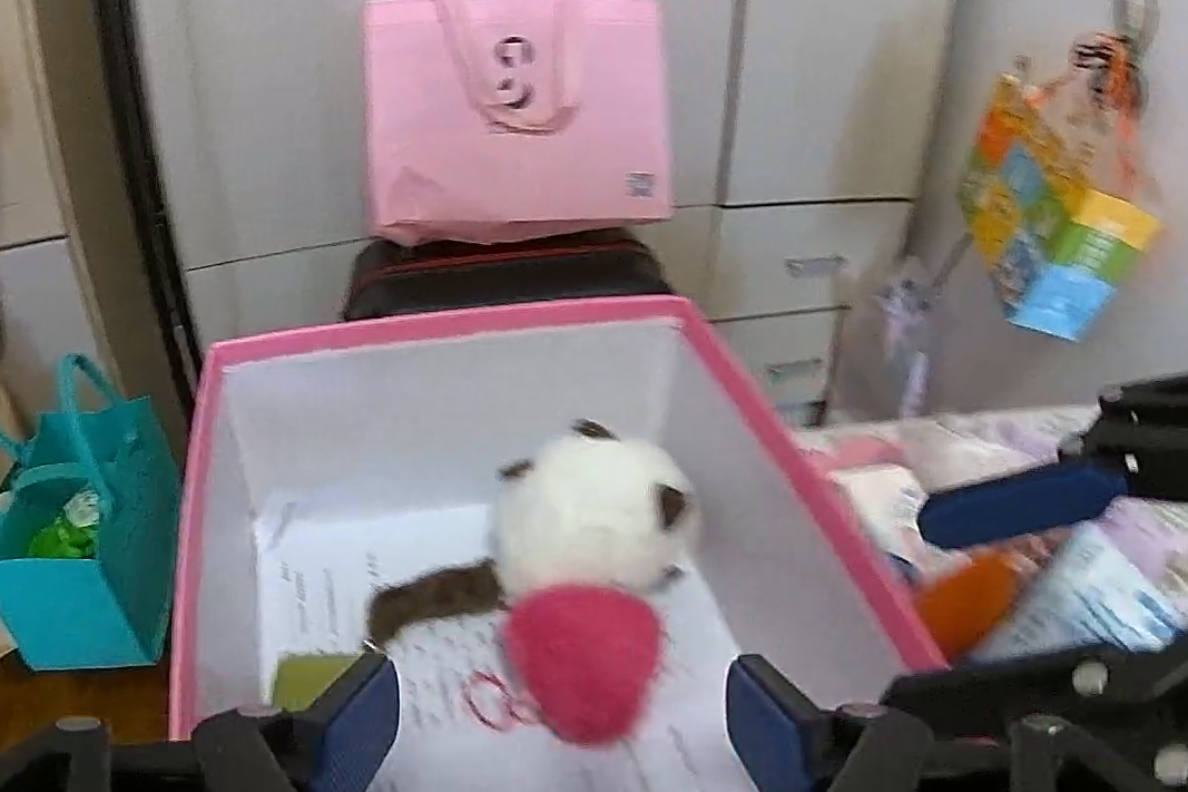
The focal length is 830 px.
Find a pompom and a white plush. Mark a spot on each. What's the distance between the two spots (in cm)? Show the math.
Pompom: pixel (585, 646), depth ≈ 29.1 cm
White plush: pixel (578, 516), depth ≈ 31.6 cm
Gap in the image plane ≈ 4.5 cm
Depth gap = 31.6 − 29.1 = 2.5 cm
Distance = √(gap in the image plane² + depth gap²) = √(4.5² + 2.5²) = 5.1 cm
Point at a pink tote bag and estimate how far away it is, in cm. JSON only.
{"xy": [517, 118], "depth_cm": 79.4}
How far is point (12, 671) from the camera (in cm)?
105.0
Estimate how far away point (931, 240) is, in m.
1.120
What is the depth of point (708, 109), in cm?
96.2
